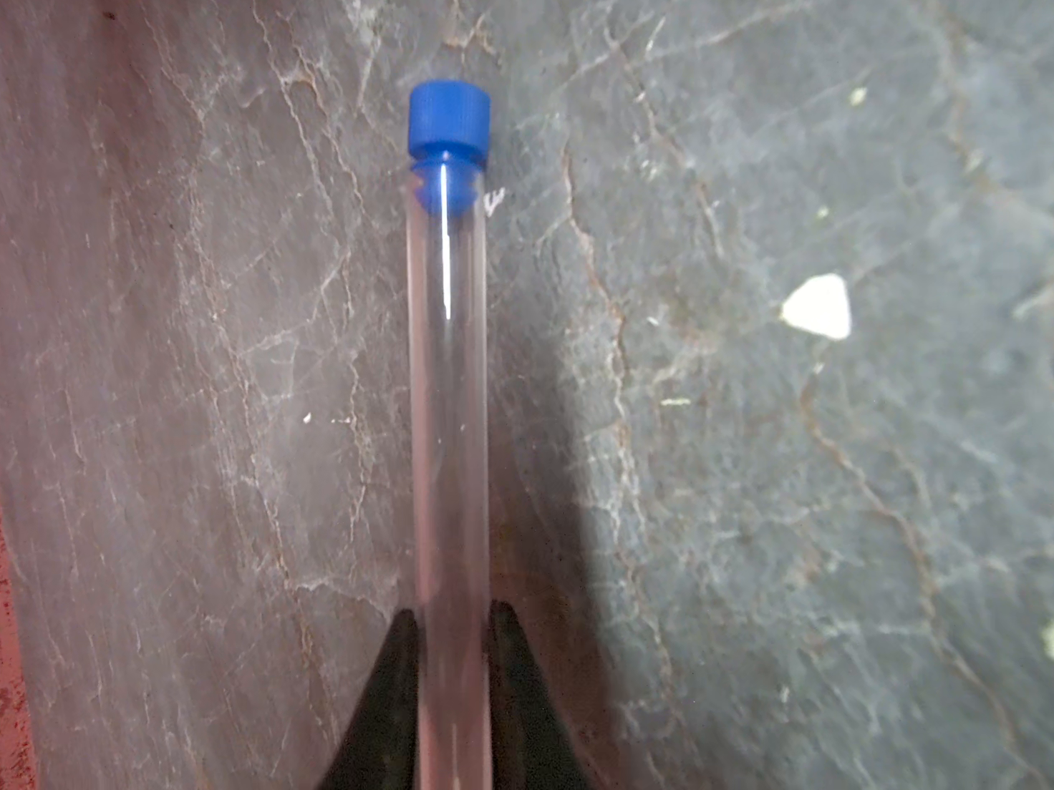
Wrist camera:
Would a ruler show the blue stopper as wider than 1 in? Return a boolean.
False

From this vantage point, how far off is the blue stopper? Use inches. Just the number.
3.4

